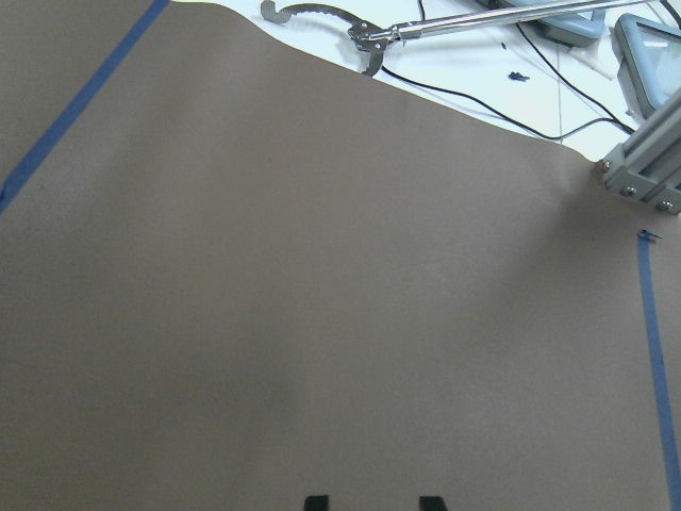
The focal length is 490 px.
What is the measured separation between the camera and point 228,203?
0.972ft

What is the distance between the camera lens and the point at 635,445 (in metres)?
0.280

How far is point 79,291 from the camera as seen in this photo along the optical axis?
24.7cm

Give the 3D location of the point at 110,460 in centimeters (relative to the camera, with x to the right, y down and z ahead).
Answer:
(-10.0, 8.8, 21.4)

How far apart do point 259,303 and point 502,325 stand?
14.7cm

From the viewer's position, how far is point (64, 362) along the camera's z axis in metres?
0.229

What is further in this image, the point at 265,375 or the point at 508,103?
the point at 508,103

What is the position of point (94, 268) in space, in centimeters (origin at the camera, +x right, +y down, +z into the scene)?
(-12.7, 0.5, 25.5)

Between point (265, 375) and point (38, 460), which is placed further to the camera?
point (265, 375)

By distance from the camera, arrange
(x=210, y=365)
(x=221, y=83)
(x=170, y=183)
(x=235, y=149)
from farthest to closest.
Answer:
1. (x=221, y=83)
2. (x=235, y=149)
3. (x=170, y=183)
4. (x=210, y=365)

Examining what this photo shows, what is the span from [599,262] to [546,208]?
0.053 meters

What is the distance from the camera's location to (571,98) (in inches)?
25.34

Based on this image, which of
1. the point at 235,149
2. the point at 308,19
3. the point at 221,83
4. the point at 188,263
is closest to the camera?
the point at 188,263

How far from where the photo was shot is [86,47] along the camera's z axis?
330mm

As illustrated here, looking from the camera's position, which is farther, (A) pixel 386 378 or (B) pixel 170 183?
(B) pixel 170 183

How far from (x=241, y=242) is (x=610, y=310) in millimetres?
246

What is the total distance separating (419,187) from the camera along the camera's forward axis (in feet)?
1.126

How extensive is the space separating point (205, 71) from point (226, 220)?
0.126 metres

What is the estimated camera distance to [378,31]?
1.852 feet

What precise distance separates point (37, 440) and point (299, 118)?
24.5 centimetres

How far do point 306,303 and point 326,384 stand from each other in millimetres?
46

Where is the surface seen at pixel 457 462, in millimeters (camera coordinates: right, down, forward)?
(58, 102, 248)

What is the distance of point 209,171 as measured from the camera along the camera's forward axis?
0.999ft
